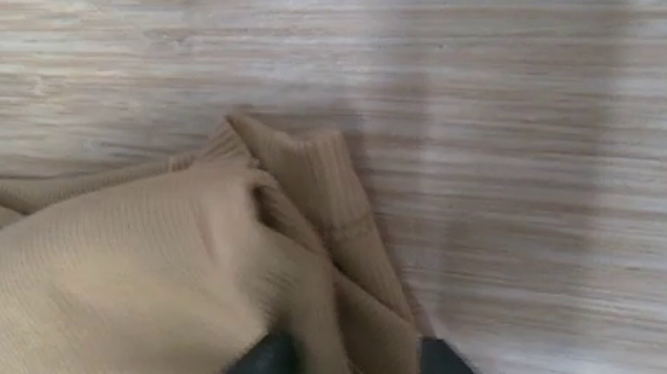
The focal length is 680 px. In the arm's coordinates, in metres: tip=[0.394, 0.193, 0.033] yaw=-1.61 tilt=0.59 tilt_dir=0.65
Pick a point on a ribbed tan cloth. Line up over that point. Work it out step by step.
Ribbed tan cloth: at (73, 305)
Spot straight below the gripper: (350, 351)
Offset right in the picture: about -0.070 m
Offset up in the picture: about 0.001 m
Picture right, in the arm's axes = (cos(yaw), sin(yaw)) = (cos(-1.61), sin(-1.61)) = (-0.039, -0.999)
Picture up, in the arm's axes = (-sin(yaw), cos(yaw)) = (0.999, -0.039)
Move = offset right * picture right + offset up * picture up = -0.070 * (-0.039, -0.999) + 0.001 * (0.999, -0.039) = (0.004, 0.070) m
New position = tip + move = (0.394, 0.193) + (0.004, 0.070) = (0.398, 0.263) m
Length of the move = sqrt(0.004^2 + 0.070^2) = 0.070 m
Lined up already (within 0.02 m)? 0.070 >= 0.02, so no
